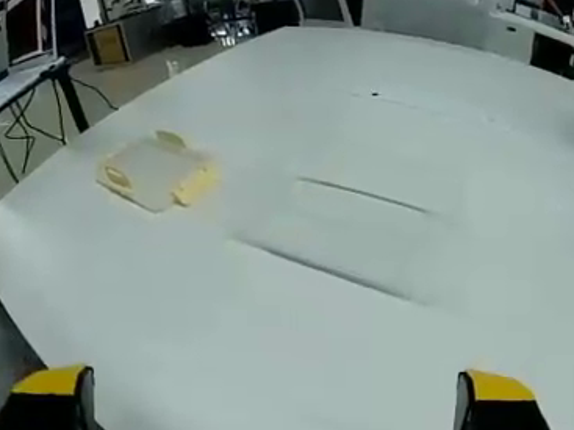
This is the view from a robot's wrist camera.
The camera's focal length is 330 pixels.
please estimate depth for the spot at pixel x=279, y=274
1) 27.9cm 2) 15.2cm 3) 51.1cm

1) 27.9cm

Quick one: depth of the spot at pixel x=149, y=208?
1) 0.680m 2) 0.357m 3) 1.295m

2) 0.357m

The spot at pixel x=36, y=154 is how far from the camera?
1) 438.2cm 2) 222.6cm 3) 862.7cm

2) 222.6cm

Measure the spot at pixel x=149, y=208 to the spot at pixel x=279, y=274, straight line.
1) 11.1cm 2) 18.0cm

2) 18.0cm

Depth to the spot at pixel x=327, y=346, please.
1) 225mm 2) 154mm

1) 225mm

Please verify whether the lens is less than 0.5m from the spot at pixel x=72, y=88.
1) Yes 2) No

2) No

